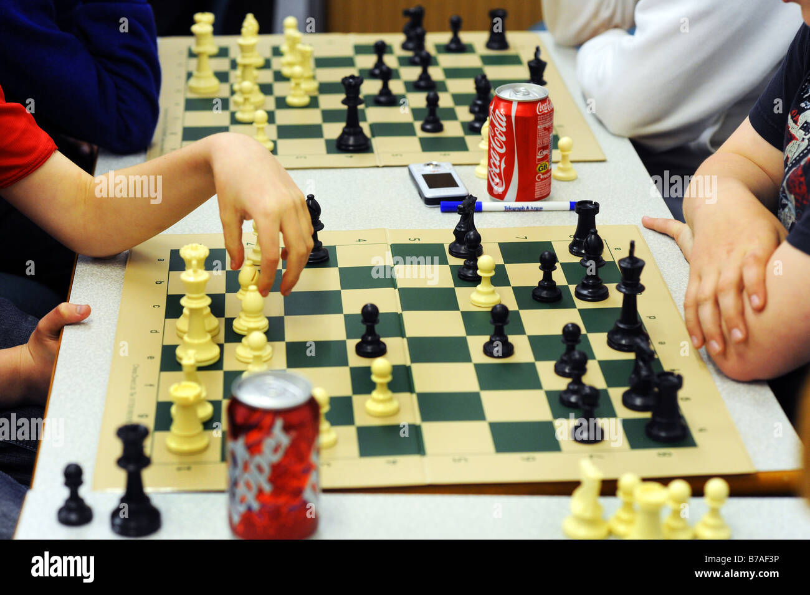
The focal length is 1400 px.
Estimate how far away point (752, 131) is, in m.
1.443
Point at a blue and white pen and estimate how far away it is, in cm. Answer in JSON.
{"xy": [510, 206], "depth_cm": 147.5}
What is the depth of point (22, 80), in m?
1.514
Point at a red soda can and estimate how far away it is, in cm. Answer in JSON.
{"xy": [273, 457], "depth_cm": 94.4}
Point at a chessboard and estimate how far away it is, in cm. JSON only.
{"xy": [424, 361], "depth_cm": 121.4}
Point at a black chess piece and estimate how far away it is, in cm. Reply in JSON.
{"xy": [134, 495], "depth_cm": 101.0}
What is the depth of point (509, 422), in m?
1.135
